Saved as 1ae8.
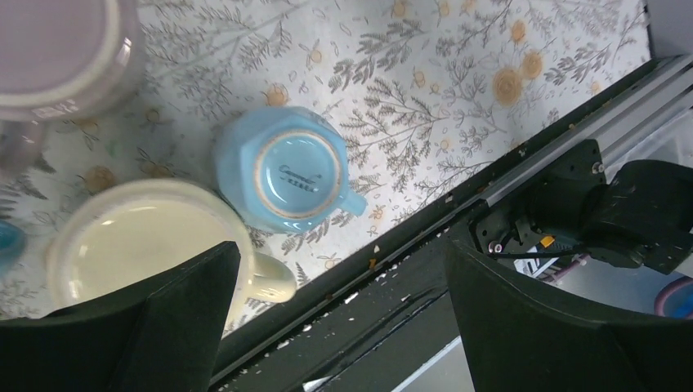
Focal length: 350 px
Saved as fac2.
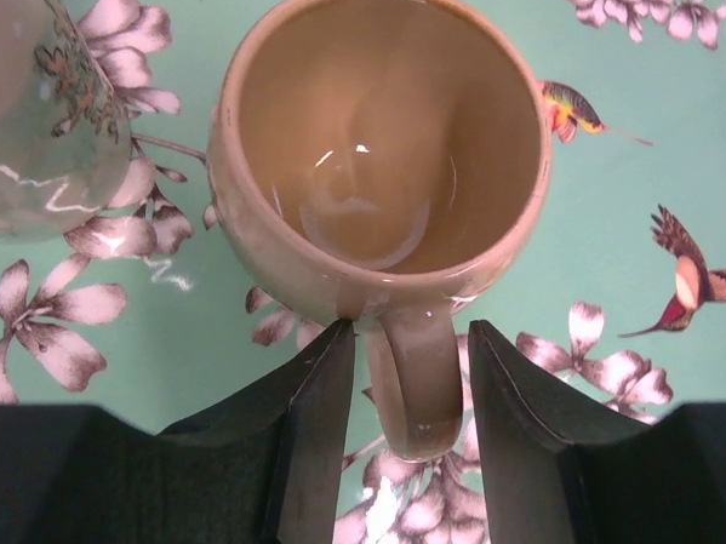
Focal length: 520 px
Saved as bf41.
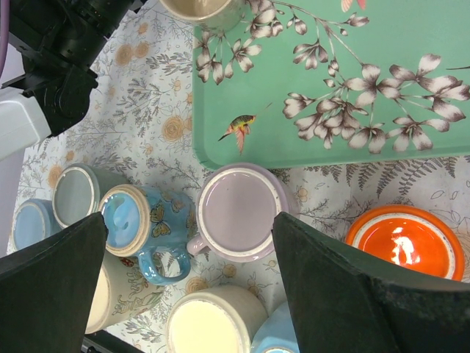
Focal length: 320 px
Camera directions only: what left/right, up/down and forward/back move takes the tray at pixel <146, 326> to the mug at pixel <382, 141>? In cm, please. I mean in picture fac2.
right 9.0, up 6.4, back 2.0
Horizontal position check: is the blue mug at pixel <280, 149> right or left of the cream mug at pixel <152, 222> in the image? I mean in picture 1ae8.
right
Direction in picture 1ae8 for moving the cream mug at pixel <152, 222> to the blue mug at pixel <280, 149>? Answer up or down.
up
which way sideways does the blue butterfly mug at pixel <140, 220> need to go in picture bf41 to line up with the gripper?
right
